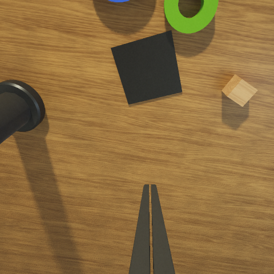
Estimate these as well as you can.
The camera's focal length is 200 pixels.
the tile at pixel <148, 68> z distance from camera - 31.5 cm
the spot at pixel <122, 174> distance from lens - 42.8 cm
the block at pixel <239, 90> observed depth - 29.2 cm
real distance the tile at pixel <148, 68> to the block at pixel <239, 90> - 13.8 cm
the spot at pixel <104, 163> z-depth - 41.8 cm
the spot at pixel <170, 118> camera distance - 35.6 cm
